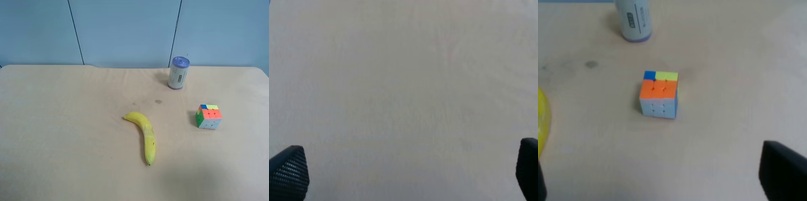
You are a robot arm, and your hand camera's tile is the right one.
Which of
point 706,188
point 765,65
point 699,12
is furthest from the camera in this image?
point 699,12

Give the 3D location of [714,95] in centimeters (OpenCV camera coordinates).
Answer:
(6.9, -1.8, 45.5)

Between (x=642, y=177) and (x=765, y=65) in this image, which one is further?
(x=765, y=65)

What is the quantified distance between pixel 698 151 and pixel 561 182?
204 mm

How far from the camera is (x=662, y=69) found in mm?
497

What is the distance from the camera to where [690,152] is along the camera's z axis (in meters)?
0.394

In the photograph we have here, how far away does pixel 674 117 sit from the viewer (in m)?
0.422

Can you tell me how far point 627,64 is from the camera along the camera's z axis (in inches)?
20.03

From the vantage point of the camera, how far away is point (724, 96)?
0.453m

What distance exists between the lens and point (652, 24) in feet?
1.897

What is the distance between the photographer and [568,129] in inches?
16.84

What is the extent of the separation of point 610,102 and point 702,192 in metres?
0.220

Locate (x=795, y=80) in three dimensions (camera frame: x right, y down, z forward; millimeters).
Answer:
(217, -46, 467)

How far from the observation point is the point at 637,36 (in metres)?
0.532

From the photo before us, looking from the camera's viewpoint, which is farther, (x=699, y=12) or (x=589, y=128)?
(x=699, y=12)

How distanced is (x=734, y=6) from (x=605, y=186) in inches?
18.79

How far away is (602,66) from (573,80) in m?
0.059

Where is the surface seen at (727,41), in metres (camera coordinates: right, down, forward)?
(0.107, -0.134, 0.534)

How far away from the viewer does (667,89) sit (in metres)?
0.393

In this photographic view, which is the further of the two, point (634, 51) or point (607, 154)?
point (634, 51)

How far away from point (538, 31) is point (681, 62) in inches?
13.15

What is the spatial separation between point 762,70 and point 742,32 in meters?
0.111

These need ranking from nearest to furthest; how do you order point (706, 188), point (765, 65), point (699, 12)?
1. point (706, 188)
2. point (765, 65)
3. point (699, 12)
